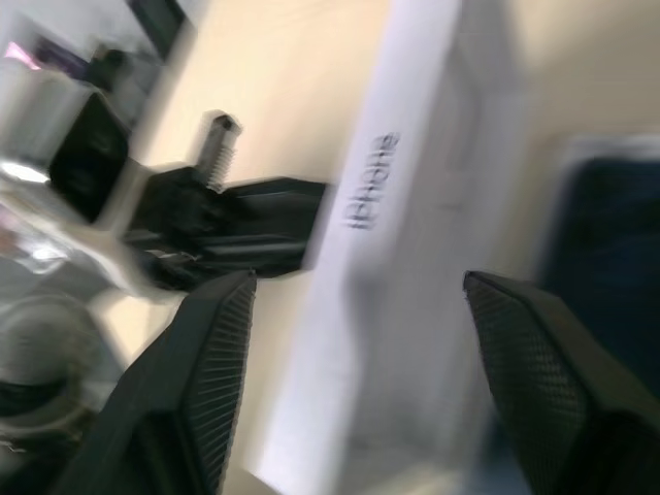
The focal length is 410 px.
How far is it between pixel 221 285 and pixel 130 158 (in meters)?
0.11

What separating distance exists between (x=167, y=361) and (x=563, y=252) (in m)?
0.15

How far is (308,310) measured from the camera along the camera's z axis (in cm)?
11.7

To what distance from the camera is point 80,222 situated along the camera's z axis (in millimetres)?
154

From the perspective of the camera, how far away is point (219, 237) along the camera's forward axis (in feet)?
0.54

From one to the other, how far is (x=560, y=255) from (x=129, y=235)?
17.0 centimetres

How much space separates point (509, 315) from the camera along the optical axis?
0.08m

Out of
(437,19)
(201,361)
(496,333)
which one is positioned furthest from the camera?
(437,19)

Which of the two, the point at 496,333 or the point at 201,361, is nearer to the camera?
the point at 201,361

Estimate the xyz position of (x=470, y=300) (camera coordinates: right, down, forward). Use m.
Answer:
(0.037, 0.013, 0.103)

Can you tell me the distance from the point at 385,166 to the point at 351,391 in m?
0.06

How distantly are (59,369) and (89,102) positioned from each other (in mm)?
223

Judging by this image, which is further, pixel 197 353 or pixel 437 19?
pixel 437 19

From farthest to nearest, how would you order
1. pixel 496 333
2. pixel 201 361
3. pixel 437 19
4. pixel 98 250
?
pixel 98 250, pixel 437 19, pixel 496 333, pixel 201 361

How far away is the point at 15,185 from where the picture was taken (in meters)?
0.13

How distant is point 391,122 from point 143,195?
0.11 meters

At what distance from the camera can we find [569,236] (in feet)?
0.51

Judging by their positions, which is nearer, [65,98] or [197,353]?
[197,353]

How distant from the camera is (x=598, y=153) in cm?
15.9

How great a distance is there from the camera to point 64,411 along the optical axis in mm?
297

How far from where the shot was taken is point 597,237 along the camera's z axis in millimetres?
149

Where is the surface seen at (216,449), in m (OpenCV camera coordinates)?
(-0.018, 0.034, 0.068)

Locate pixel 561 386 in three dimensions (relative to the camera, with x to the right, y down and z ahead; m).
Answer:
(0.037, 0.022, 0.063)
